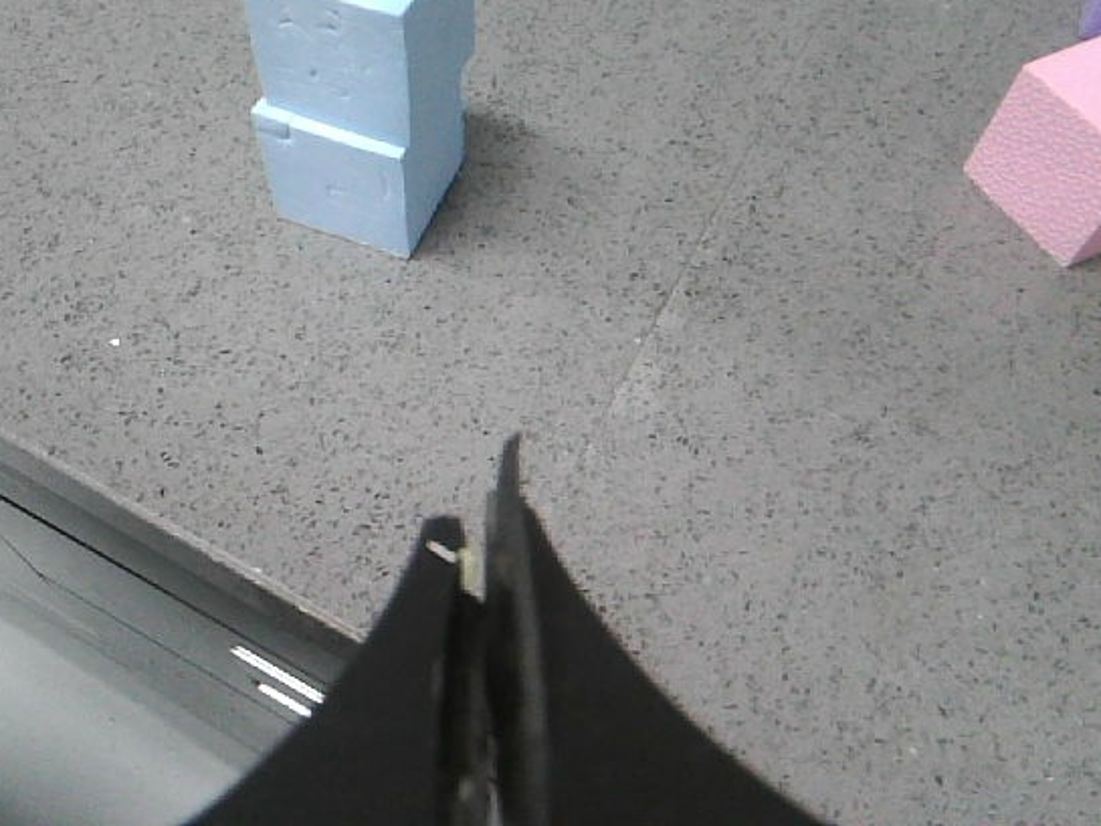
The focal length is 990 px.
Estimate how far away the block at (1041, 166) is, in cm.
39.4
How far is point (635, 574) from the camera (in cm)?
33.0
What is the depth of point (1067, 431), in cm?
36.1
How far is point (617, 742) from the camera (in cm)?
7.0
